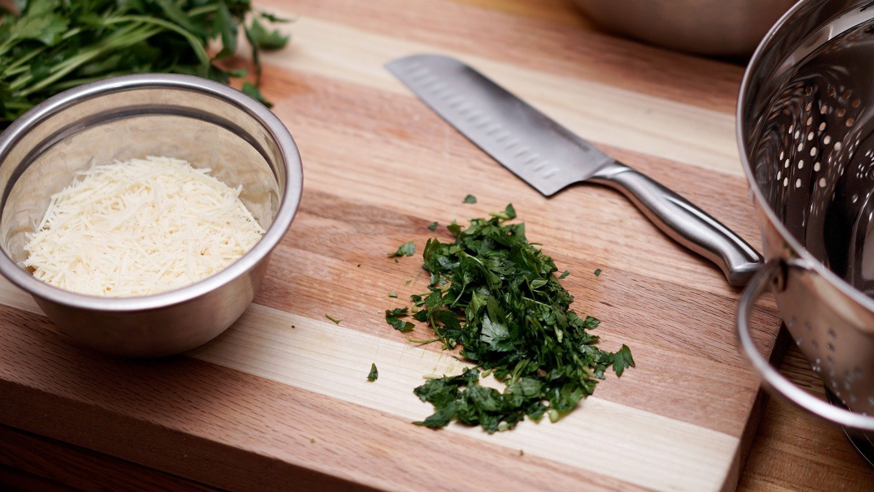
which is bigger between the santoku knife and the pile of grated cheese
santoku knife
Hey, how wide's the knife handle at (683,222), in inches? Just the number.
0.9
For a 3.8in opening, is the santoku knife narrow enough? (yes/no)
Yes
